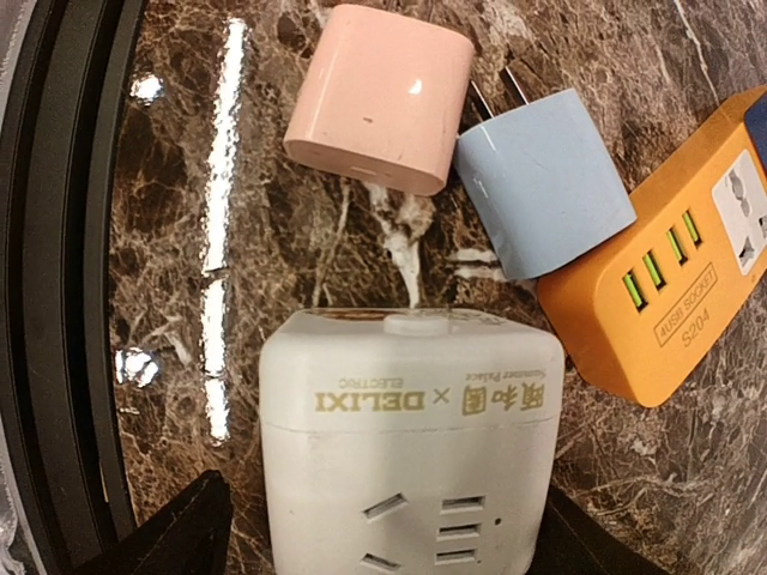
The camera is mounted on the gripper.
Compare the white power strip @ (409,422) and the blue cube socket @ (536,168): which one is closer to the gripper's fingertips?
a. the white power strip
b. the blue cube socket

a

relative to the blue cube socket, is the pink plug adapter left or right in the picture?
a. right
b. left

b

To get to the white power strip, does the pink plug adapter need to travel up or down in the frame?
a. up
b. down

b

